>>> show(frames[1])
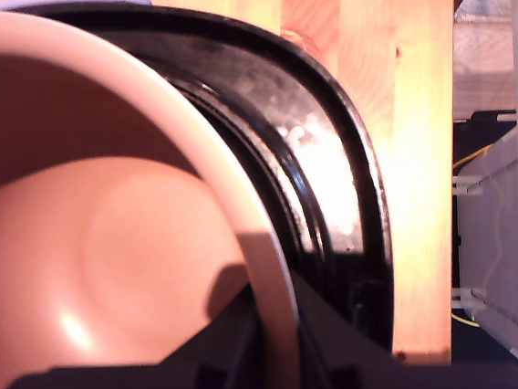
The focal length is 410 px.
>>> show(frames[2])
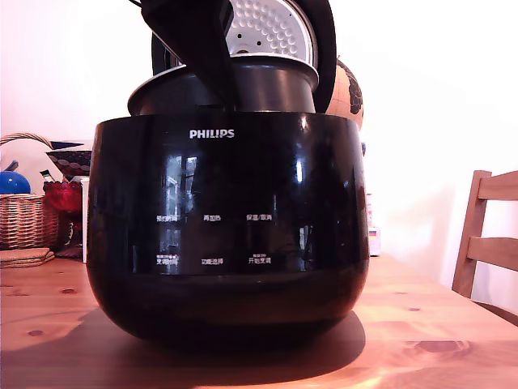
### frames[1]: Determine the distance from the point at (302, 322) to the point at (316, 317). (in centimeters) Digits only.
0.3

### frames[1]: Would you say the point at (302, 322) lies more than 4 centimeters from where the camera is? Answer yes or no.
Yes

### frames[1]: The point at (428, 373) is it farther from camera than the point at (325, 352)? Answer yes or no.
No

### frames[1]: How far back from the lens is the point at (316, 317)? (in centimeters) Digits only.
9.8

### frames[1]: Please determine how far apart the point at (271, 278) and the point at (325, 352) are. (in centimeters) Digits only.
2.1

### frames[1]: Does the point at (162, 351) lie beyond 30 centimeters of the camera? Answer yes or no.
No

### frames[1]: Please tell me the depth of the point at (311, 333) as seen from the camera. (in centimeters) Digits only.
9.1

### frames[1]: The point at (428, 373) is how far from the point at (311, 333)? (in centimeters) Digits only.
3.8

